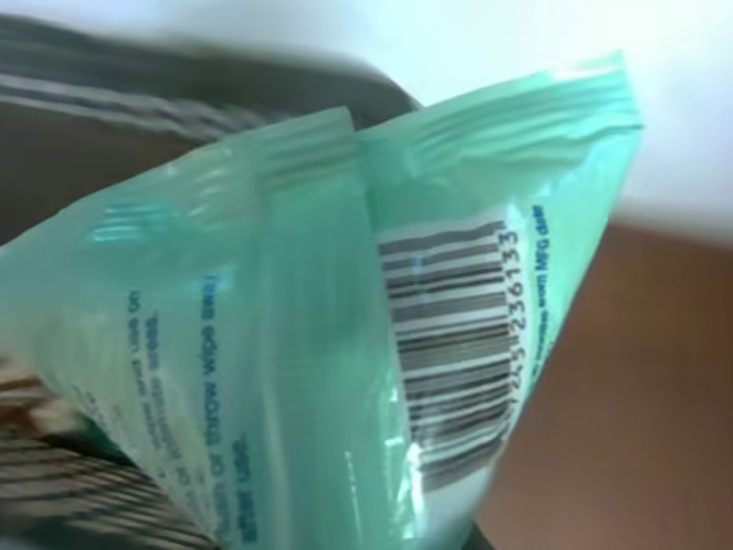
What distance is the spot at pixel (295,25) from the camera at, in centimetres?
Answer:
44.8
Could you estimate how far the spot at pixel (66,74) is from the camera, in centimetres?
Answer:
34.7
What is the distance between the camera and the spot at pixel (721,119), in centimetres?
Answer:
43.7
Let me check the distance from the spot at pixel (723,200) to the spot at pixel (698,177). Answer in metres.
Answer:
0.050
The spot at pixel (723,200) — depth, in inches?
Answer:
20.9
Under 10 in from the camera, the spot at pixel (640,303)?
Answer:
No
